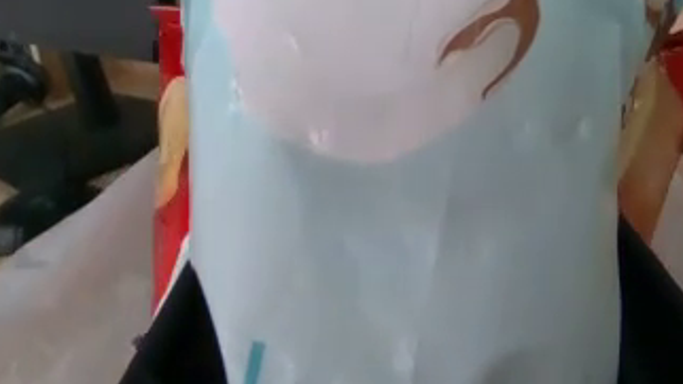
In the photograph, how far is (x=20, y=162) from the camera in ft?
1.90

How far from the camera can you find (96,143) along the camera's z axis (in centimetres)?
57.4

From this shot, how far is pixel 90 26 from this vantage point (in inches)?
18.63

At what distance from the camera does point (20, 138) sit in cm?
64.8

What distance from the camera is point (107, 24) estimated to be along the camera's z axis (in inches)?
17.81

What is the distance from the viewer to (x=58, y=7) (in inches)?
20.13
